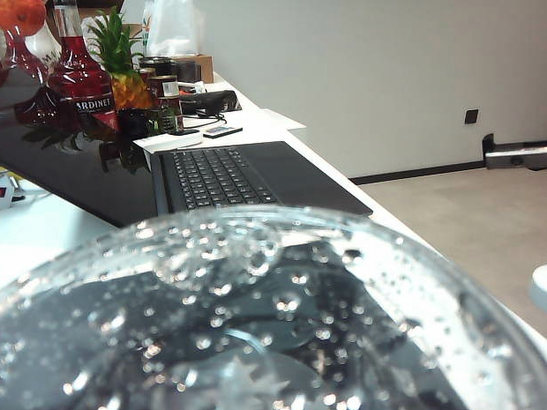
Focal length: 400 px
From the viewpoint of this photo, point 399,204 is seven feet away.
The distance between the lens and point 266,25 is six feet.
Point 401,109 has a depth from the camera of eight feet.
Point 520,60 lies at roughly eight feet from the camera.
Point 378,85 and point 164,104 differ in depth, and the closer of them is point 164,104.
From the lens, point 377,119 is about eight feet away.
